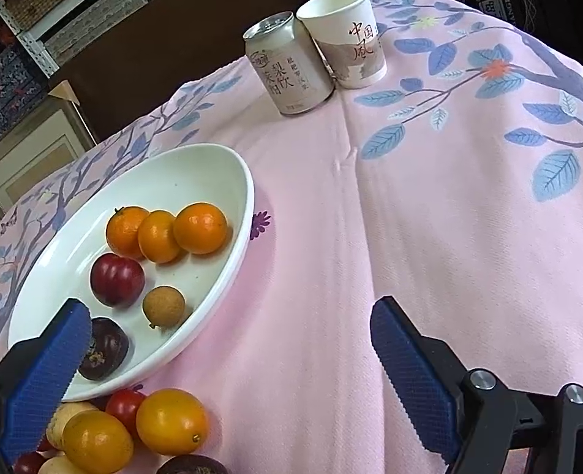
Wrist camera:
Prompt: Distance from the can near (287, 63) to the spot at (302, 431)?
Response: 29.4 centimetres

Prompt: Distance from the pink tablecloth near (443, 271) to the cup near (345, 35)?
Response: 22.2 centimetres

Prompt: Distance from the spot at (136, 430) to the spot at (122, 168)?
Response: 37.2 centimetres

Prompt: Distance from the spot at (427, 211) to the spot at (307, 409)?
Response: 12.8 centimetres

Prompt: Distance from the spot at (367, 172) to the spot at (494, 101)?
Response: 10.9 centimetres

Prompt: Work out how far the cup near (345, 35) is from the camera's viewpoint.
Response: 29.4 centimetres

